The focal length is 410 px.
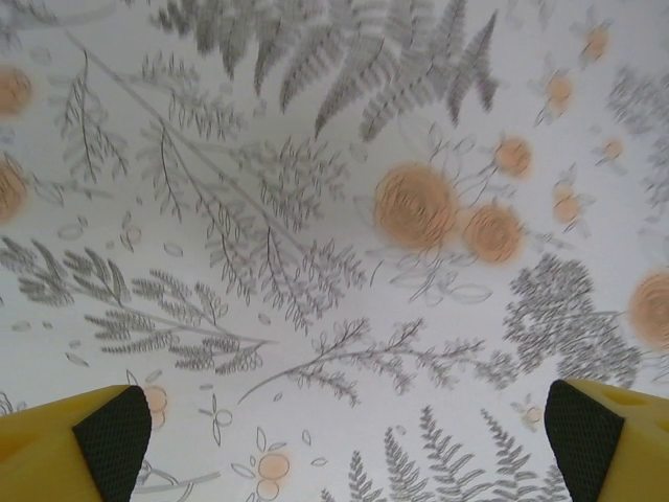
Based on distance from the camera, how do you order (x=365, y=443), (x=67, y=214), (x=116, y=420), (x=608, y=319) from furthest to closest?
(x=608, y=319), (x=365, y=443), (x=67, y=214), (x=116, y=420)

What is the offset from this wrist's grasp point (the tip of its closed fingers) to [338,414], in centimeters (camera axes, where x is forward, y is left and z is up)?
(8.5, 0.2, -3.8)

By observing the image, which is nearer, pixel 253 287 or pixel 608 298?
pixel 253 287

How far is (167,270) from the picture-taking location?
0.167 metres

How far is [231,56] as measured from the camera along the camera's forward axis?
175mm

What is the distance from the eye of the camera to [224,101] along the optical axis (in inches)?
6.84

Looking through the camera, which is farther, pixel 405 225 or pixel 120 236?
pixel 405 225

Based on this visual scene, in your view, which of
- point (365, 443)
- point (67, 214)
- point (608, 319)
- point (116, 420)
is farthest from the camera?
point (608, 319)

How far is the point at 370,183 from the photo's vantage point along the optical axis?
0.185 m

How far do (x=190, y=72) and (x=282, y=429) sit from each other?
15.7 centimetres

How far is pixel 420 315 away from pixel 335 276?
44 millimetres

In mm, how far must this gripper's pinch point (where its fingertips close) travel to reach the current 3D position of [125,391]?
48

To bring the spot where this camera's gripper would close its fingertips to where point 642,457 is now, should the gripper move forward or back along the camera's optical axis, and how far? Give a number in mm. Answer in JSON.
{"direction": "back", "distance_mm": 29}

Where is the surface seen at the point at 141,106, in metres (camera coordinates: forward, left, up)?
(0.167, 0.081, 0.060)

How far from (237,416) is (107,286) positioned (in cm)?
7.6

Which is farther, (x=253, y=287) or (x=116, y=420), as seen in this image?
(x=253, y=287)

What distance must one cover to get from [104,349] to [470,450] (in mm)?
168

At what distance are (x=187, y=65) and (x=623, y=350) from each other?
0.822ft

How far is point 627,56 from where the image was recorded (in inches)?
8.40

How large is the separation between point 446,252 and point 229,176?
10.4 cm

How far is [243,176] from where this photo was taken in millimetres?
174

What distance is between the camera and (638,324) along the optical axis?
0.689ft

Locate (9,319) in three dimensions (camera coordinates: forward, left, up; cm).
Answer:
(15.6, 12.7, -2.6)

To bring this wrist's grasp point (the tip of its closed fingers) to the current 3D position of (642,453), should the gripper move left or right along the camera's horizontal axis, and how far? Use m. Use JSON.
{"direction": "right", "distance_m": 0.047}

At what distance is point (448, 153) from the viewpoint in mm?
192

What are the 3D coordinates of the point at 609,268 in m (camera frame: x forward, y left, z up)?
(0.208, -0.140, -0.009)

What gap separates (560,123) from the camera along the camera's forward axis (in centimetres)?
20.4
